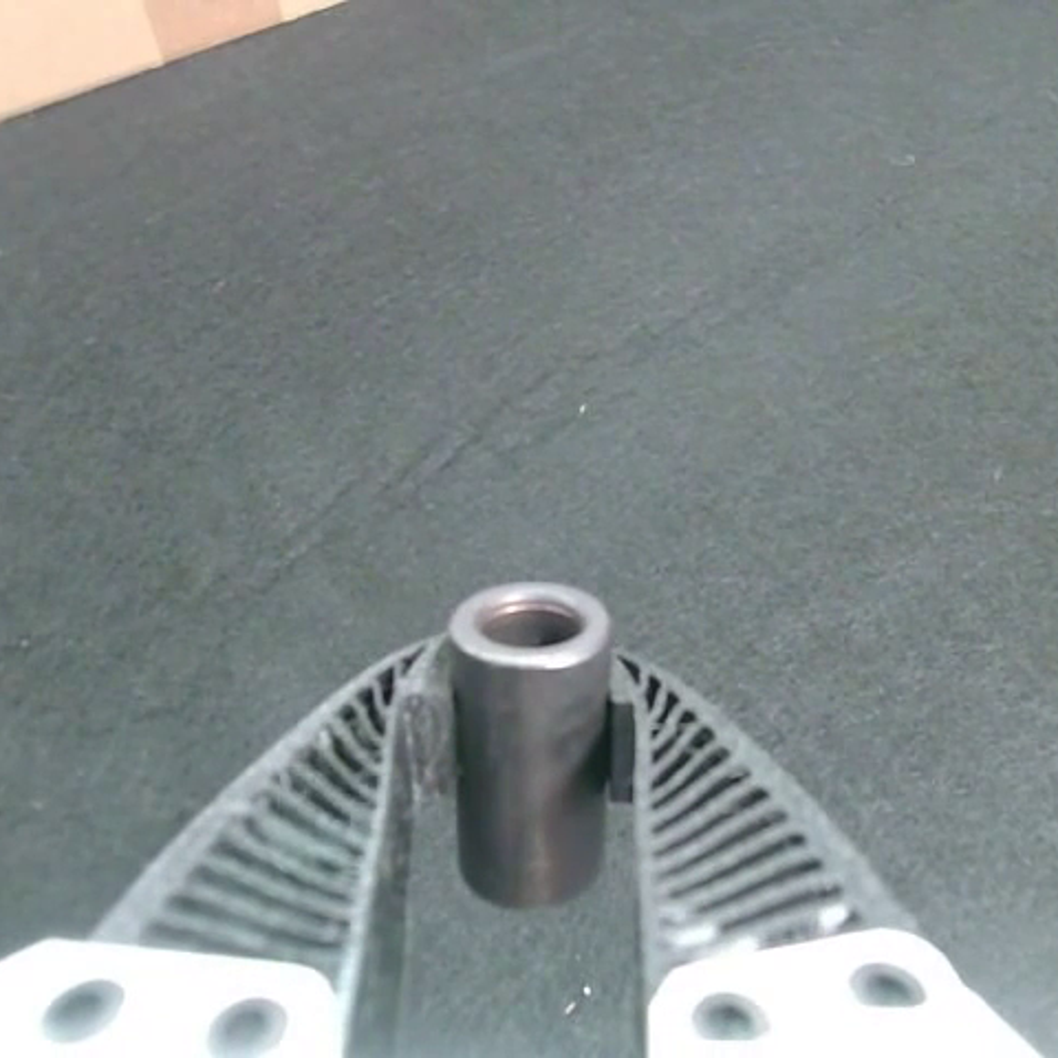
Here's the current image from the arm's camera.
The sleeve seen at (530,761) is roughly 0.02 m across.
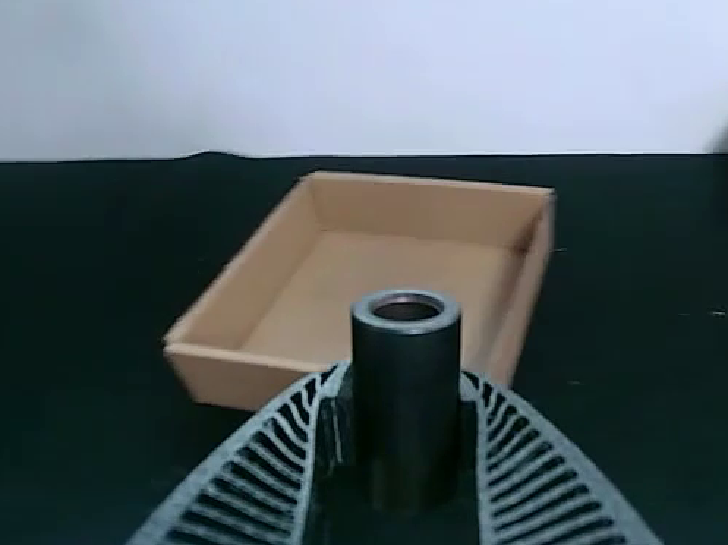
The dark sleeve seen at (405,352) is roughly 0.02 m across.
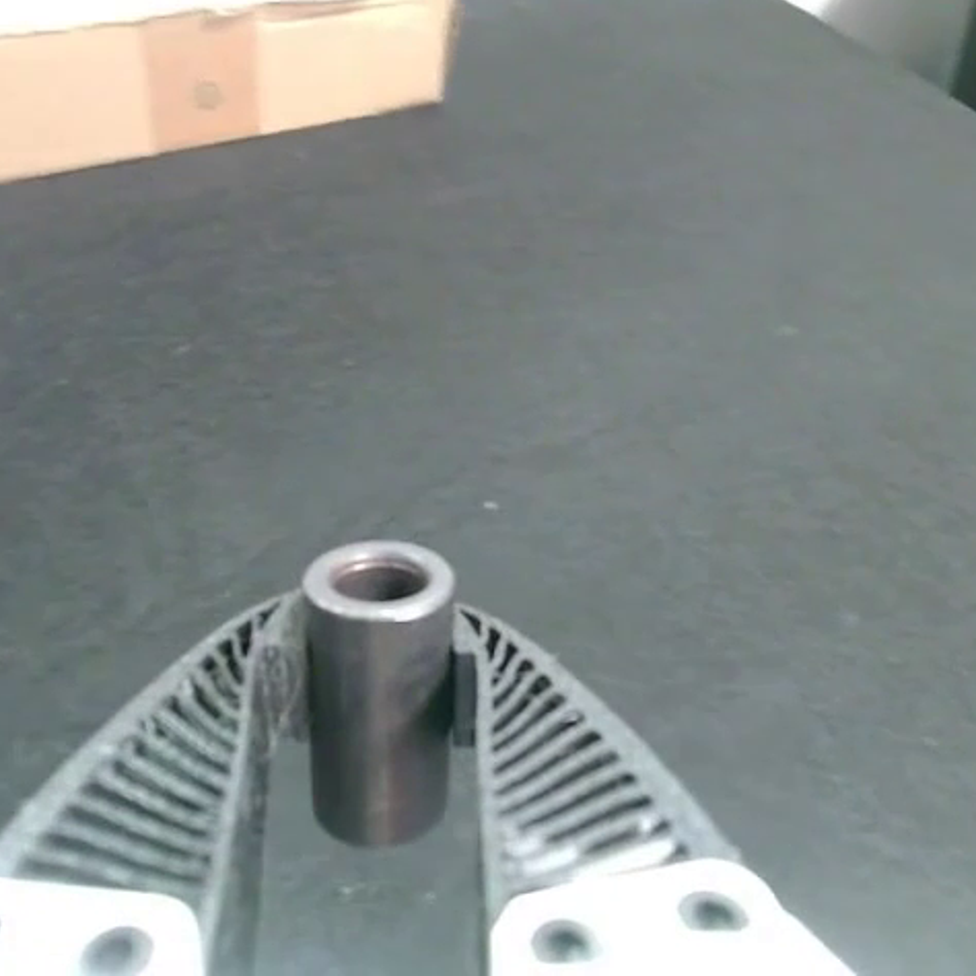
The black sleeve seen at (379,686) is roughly 0.02 m across.
